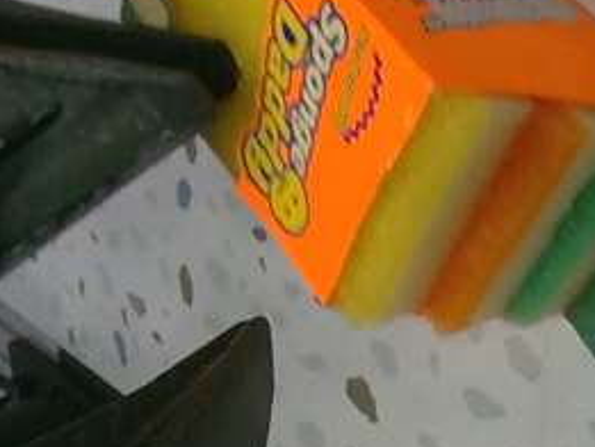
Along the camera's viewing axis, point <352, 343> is 327 mm out.
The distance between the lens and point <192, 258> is 417 mm.
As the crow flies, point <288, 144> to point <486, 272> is 54 mm.
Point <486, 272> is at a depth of 201 mm.
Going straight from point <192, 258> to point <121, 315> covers 102 mm.
